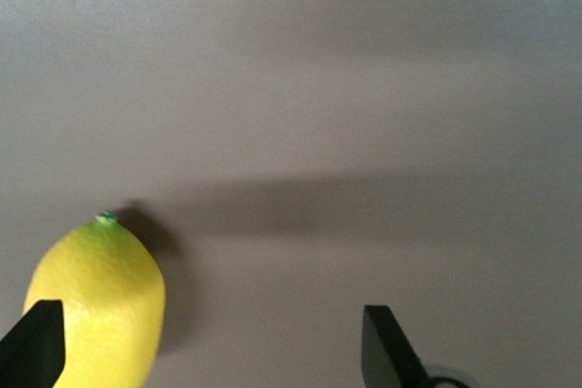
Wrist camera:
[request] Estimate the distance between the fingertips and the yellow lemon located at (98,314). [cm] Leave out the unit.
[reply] 6.7
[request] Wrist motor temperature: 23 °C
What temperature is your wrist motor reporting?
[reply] 23 °C
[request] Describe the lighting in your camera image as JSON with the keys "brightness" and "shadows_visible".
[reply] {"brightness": "dim", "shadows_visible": true}
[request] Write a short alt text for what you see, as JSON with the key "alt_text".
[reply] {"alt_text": "A yellow lemon with a green tip on a plain grey surface, beside dark gripper fingers"}
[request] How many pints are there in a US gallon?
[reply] 8 pints
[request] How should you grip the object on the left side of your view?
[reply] Gently but securely, around its middle
